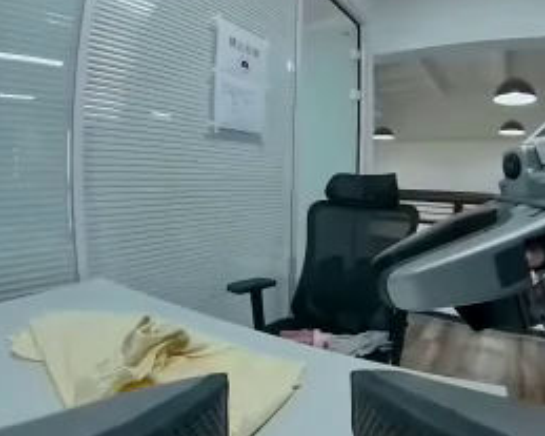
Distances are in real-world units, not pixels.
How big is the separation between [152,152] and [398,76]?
3.470 metres

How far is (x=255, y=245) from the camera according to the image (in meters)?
1.482

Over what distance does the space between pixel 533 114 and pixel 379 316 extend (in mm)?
3703

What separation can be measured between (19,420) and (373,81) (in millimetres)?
2773

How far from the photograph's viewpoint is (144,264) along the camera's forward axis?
1036 millimetres

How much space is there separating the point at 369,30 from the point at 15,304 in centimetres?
277.6

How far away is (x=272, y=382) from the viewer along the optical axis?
412mm

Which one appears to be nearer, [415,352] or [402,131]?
[415,352]

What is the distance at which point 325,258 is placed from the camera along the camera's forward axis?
1384 millimetres

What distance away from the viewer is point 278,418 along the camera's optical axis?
34.7 centimetres

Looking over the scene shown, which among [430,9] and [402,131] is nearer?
[430,9]

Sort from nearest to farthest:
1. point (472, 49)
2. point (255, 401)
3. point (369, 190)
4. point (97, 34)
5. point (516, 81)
point (255, 401) < point (97, 34) < point (369, 190) < point (472, 49) < point (516, 81)

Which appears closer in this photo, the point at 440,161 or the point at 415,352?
the point at 415,352

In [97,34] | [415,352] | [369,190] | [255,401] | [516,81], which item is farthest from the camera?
[516,81]

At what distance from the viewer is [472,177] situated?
3.359 metres

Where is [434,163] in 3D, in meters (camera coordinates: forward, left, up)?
(3.660, -2.013, 0.688)

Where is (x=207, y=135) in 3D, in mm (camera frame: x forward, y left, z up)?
(1204, 254, 320)

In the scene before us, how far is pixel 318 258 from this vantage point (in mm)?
1401

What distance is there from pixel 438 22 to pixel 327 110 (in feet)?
3.972

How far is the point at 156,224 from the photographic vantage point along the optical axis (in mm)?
1066

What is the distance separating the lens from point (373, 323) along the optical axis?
118.8 cm

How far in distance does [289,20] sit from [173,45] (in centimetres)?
78.4

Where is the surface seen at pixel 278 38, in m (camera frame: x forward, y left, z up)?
(1.478, -0.028, 0.902)
